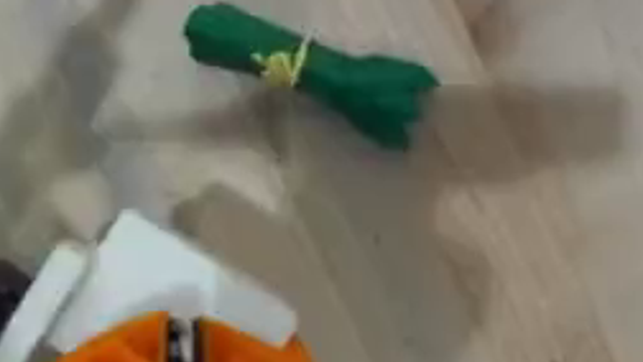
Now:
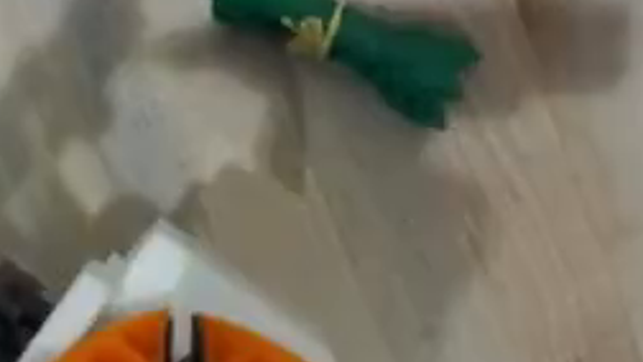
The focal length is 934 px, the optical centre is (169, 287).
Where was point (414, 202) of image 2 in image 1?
[387, 219]
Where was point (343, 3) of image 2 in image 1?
[308, 38]
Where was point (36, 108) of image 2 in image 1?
[31, 144]
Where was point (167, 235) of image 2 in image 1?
[134, 225]
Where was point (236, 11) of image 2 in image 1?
[209, 50]
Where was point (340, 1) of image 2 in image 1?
[305, 36]
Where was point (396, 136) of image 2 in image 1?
[365, 159]
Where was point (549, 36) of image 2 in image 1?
[502, 60]
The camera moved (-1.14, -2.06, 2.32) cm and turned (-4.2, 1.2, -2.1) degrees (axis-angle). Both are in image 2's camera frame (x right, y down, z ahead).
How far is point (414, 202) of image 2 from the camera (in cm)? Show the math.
Same point in image 1: (387, 219)
Lens distortion: small
Corrected for the turn = (387, 219) rotated by (4.2, -1.2, 2.1) degrees = (372, 158)
Parallax in y = 158 - 202 = -44 px
Pixels from centre = 158 - 287 = -129 px
Depth = (focal length * move down - pixels from centre * move ahead) / parallax = (934 * (-2.06) - (-129) * 2.32) / (-44) = (-1924.04 - (-299.28)) / (-44) = -1624.76 / (-44) = 36.9 cm
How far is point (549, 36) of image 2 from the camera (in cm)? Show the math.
Same point in image 1: (502, 60)
Lens distortion: small
Corrected for the turn = (502, 60) rotated by (4.2, -1.2, 2.1) degrees = (496, 0)
Parallax in x = 496 - 549 = -53 px
Pixels from centre = 496 - 169 = 327 px
Depth = (focal length * move right - pixels from centre * move ahead) / parallax = (934 * (-1.14) - 327 * 2.32) / (-53) = (-1064.76 - 758.64) / (-53) = -1823.4 / (-53) = 34.4 cm
